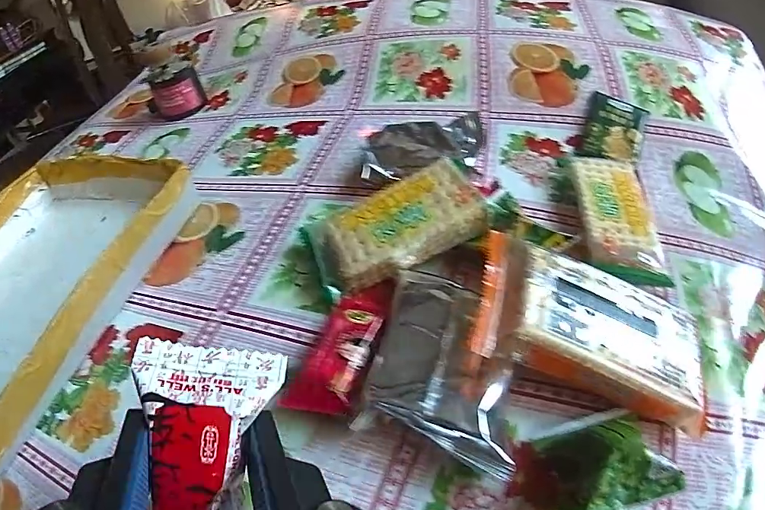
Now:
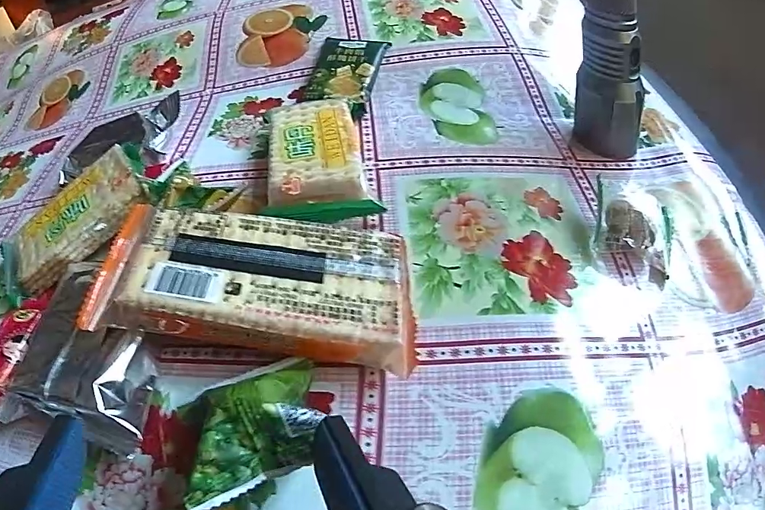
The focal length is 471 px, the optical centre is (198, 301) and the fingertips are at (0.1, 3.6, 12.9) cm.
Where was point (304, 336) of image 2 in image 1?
[646, 394]
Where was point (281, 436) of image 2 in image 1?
[645, 477]
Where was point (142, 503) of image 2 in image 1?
out of view
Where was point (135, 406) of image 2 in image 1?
[503, 435]
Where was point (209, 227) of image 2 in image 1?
[574, 274]
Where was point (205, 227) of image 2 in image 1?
[571, 274]
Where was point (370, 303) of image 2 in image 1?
[683, 372]
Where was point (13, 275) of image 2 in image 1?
[332, 267]
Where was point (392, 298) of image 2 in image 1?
[694, 371]
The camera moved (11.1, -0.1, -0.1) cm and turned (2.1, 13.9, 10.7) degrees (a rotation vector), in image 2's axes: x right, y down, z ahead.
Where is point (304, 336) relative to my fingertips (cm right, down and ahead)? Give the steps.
Match in image 1: (646, 394)
Lens distortion: too large to triangulate
Depth by eye ≈ 15.7 cm
Right of the camera = (x - centre x) · depth / focal length = (304 - 198) · 15.7 / 471 = 3.5 cm
Down from the camera = (y - centre y) · depth / focal length = (336 - 301) · 15.7 / 471 = 1.2 cm
From the fingertips = (right, down, depth) - fingertips = (3.5, 1.2, 15.7) - (0.1, 3.6, 12.9) = (3.4, -2.4, 2.8) cm
Would the fingertips close on that exact spot? no
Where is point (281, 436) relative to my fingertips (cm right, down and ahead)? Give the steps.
Match in image 1: (645, 477)
Lens distortion: too large to triangulate
Depth by eye ≈ 12.8 cm
Right of the camera = (x - centre x) · depth / focal length = (281 - 198) · 12.8 / 471 = 2.3 cm
Down from the camera = (y - centre y) · depth / focal length = (436 - 301) · 12.8 / 471 = 3.7 cm
From the fingertips = (right, down, depth) - fingertips = (2.3, 3.7, 12.8) - (0.1, 3.6, 12.9) = (2.2, 0.1, -0.1) cm
Would the fingertips close on that exact spot? maybe
